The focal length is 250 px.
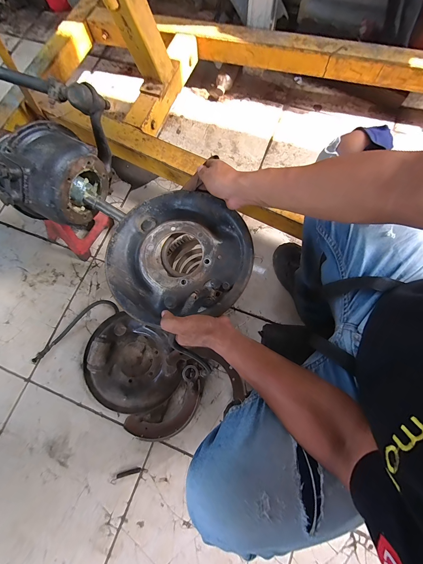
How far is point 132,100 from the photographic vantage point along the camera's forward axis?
3.200 ft

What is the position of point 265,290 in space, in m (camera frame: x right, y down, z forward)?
(0.168, 0.026, 0.756)

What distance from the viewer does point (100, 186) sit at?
554 mm

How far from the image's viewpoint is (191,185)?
490mm

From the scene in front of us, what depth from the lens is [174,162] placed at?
2.276 feet

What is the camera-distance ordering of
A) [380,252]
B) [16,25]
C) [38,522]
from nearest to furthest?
[380,252]
[38,522]
[16,25]

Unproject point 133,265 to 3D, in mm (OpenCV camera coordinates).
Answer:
(-153, -32, 482)

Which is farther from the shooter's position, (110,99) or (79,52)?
(110,99)

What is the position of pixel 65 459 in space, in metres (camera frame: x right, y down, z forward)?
(-0.387, 0.471, 0.651)

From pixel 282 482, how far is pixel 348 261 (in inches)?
13.63

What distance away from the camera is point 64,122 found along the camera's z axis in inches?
29.50

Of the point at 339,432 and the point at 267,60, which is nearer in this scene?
the point at 339,432

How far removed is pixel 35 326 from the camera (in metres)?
0.748

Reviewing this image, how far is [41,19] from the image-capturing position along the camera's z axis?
1054 millimetres

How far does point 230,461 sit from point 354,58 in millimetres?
1122

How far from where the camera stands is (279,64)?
2.760ft

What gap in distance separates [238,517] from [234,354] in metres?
0.177

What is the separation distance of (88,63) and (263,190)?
109.7cm

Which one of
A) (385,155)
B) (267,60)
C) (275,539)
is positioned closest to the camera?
(275,539)

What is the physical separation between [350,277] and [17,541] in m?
0.999

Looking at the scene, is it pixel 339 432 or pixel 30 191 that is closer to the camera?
pixel 339 432

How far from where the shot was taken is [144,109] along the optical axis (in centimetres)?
74.6

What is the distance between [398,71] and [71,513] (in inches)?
61.78
